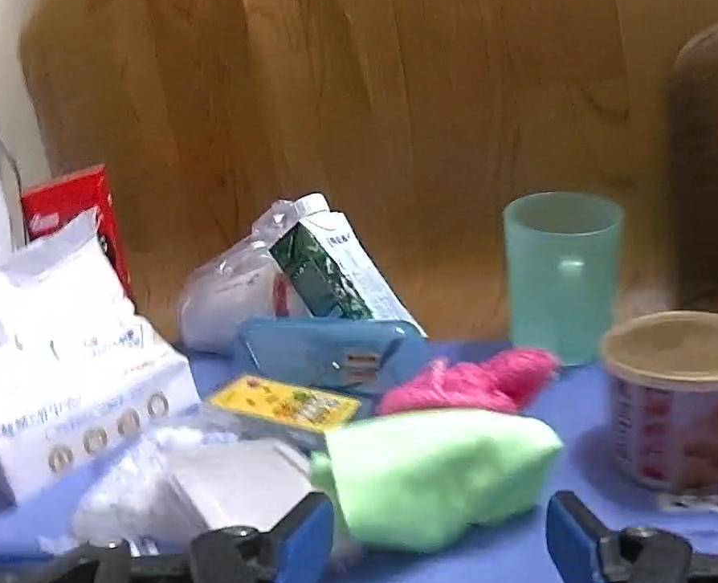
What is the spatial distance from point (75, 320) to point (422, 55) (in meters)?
0.337

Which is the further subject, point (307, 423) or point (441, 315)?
point (441, 315)

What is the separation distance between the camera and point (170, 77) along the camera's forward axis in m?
0.588

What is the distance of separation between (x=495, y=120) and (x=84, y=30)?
0.489 metres

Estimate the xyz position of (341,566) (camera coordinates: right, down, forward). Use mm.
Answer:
(-9, 105, 213)

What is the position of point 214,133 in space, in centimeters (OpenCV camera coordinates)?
(-15.0, -16.3, 59.0)

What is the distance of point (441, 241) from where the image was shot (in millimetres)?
517

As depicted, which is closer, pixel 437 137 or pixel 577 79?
pixel 577 79

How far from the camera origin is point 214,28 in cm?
54.9

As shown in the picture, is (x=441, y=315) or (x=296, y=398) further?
(x=441, y=315)

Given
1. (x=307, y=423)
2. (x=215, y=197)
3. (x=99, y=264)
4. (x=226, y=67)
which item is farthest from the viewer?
(x=215, y=197)

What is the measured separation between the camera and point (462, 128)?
478mm

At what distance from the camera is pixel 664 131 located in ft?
1.325

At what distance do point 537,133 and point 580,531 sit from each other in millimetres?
403

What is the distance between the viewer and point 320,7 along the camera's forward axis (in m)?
0.497

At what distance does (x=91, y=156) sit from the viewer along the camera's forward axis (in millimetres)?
664

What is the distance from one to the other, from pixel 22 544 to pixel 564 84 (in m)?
0.478

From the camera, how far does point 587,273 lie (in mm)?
344

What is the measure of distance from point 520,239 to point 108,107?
508 millimetres

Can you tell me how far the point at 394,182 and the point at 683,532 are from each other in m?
0.393

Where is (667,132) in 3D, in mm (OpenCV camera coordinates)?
(229, -127, 403)

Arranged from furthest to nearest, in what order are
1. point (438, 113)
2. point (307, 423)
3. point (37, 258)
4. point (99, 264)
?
point (438, 113) > point (99, 264) > point (37, 258) > point (307, 423)

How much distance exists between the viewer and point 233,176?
59.6 cm
